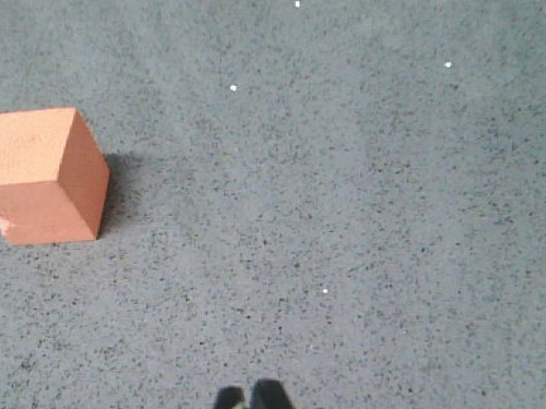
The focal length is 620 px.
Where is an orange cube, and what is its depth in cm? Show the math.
Position in the image: (39, 168)
Endpoints: (32, 111), (40, 243)
Span in pixels = √((40 − 32)² + (243 − 111)²) = 132 px
True span ≈ 8.4 cm
Distance from the camera = focal length × true span / span in pixels = 620 × 8.4 / 132 = 39.5 cm
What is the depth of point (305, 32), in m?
0.49
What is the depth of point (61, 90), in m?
0.49
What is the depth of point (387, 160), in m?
0.40
